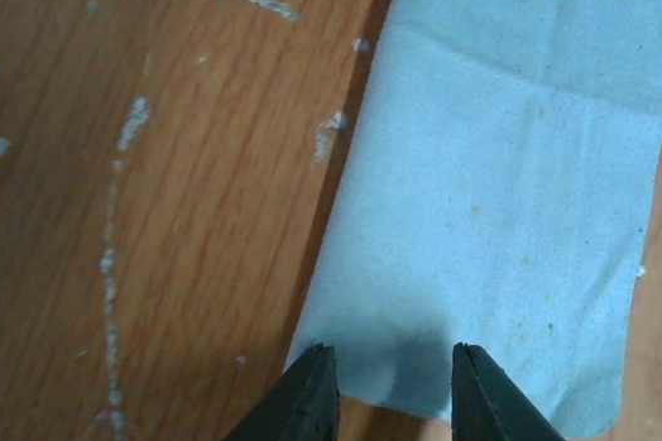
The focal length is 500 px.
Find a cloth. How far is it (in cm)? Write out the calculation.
Location: (488, 225)
Endpoints: (360, 115), (654, 171)
Size in the image = √((654 − 360)² + (171 − 115)²) = 299 px
Actual size ≈ 6.8 cm
Depth = focal length × actual size ÷ size in the image = 500 × 6.8 ÷ 299 = 11.4 cm
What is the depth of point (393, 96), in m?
0.102
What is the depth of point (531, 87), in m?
0.107
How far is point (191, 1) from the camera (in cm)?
9.7
